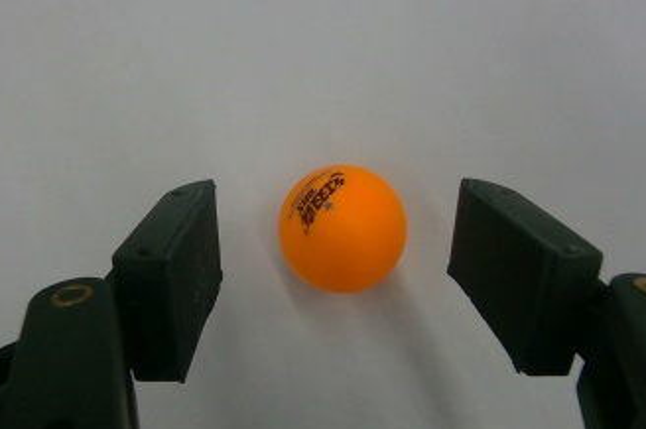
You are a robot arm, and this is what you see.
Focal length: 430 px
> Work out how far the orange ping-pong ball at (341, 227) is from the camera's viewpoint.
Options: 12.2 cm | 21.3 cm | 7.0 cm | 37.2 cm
12.2 cm
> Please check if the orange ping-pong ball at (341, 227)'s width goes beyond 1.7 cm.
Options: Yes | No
Yes
